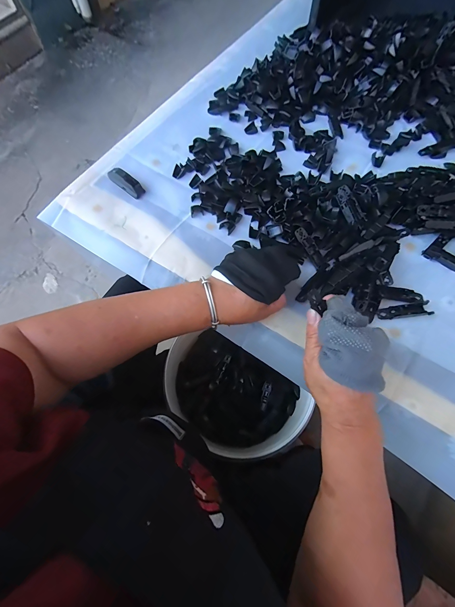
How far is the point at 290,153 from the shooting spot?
1.580ft

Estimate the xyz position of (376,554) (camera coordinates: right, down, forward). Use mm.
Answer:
(135, 226, 251)

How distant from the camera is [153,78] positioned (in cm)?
131.8

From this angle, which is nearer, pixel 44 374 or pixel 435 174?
pixel 44 374

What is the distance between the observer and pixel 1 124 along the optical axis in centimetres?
116.7

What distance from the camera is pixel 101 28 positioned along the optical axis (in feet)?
4.547

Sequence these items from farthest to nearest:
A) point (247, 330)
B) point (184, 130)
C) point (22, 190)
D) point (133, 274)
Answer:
point (22, 190)
point (184, 130)
point (133, 274)
point (247, 330)

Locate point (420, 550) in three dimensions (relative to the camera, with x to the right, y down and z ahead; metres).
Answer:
(0.421, 0.538, 0.606)

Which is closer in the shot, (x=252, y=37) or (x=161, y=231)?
(x=161, y=231)

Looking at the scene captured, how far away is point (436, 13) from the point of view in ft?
1.833

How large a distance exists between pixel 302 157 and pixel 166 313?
0.367m

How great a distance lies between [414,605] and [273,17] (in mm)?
1102

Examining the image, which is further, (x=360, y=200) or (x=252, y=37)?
(x=252, y=37)

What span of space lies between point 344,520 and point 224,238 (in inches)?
13.98

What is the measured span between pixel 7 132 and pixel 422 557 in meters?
1.884

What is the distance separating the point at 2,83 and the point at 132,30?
676 millimetres

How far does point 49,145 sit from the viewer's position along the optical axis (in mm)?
1130

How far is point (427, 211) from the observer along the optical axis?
0.383 m

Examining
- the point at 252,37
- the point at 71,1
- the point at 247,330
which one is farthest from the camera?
the point at 71,1

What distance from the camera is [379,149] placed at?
1.546 feet

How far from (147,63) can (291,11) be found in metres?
0.986

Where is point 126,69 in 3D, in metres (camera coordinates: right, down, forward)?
(-0.478, -1.112, 1.321)

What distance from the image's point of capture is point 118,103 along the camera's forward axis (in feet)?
4.101
